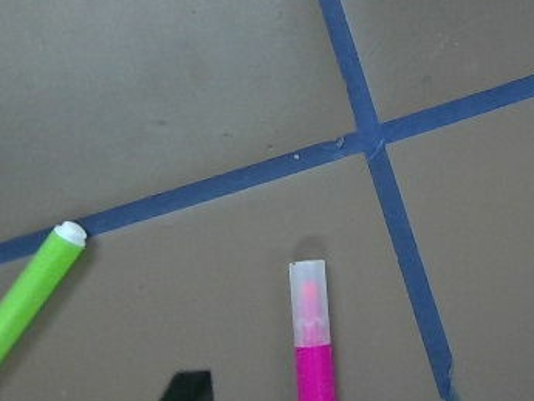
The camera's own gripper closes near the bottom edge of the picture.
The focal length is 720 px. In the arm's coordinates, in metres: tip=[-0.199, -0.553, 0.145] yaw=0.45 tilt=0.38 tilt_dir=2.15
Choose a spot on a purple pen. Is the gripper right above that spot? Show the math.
Purple pen: at (307, 276)
Spot straight below the gripper: (426, 358)
Error right in the image ≈ -0.051 m
Error up in the image ≈ 0.036 m
Image right, in the arm's axes = (cos(yaw), sin(yaw)) = (cos(0.45), sin(0.45)) = (0.900, 0.435)
Image up, in the arm's axes = (-sin(yaw), cos(yaw)) = (-0.435, 0.900)
Move = error right · image right + error up · image up = -0.051 · (0.900, 0.435) + 0.036 · (-0.435, 0.900) = (-0.062, 0.010) m
Target = tip + move = (-0.199, -0.553) + (-0.062, 0.010) = (-0.261, -0.543) m
Distance to move = √((-0.062)² + 0.010²) = 0.063 m
Lined up (within 0.02 m)? 0.063 ≥ 0.02, so no
